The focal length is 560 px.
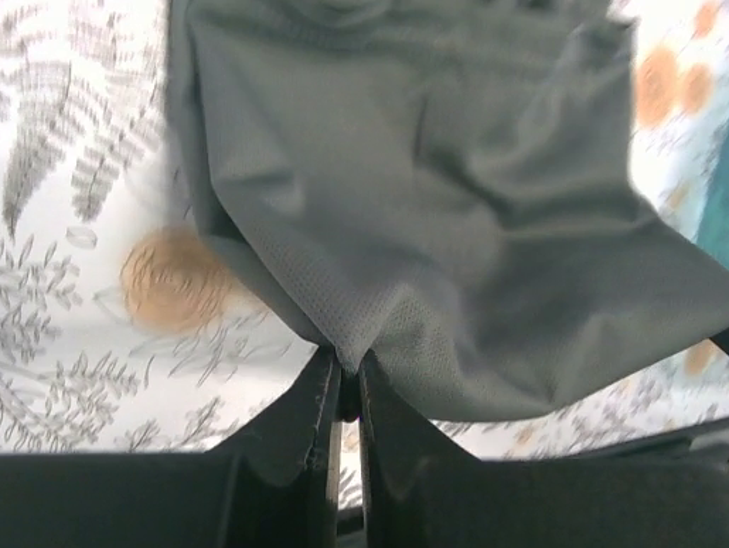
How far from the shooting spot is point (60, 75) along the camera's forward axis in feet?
0.551

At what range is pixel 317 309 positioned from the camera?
0.140 meters

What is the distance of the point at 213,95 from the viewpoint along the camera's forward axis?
0.180 meters

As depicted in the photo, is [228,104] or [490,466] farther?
[228,104]

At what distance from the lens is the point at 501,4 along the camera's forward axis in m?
0.226

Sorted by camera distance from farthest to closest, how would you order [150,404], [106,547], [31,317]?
[150,404] → [31,317] → [106,547]

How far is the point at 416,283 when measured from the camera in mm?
155

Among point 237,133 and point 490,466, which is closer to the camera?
point 490,466

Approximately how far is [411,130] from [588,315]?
96 millimetres

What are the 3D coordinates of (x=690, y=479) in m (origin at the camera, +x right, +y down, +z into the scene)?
(0.019, 0.012, 0.032)

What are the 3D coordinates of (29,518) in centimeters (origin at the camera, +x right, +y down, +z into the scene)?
(-1.9, 1.4, 3.0)

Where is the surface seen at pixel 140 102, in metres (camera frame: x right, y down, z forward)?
(-0.074, -0.056, 0.182)

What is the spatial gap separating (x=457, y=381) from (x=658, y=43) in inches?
10.27

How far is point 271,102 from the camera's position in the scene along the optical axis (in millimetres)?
189

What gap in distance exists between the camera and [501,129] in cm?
23.4

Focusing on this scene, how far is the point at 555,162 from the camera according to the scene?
24.5cm

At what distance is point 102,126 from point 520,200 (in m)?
0.162

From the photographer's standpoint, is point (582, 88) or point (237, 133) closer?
point (237, 133)

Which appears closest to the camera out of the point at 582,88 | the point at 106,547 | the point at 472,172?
the point at 106,547

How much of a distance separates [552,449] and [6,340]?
31.4 cm

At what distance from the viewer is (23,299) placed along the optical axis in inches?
6.91

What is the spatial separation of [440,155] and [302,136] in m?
0.060

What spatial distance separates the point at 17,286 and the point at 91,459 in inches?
6.71
